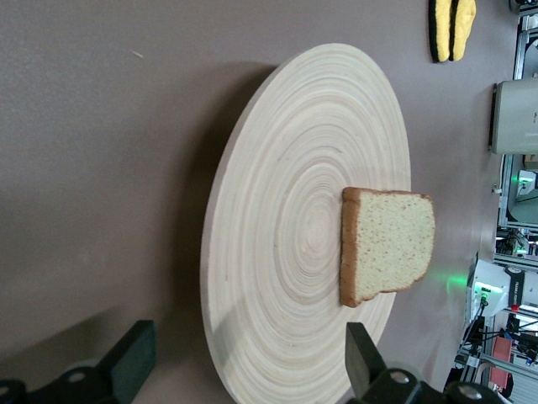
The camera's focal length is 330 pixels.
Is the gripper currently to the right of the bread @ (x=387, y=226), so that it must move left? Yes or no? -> No.
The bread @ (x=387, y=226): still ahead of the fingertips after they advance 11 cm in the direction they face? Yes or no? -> Yes.
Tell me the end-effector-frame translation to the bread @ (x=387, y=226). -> Right 13.0 cm / up 2.5 cm / forward 17.4 cm.
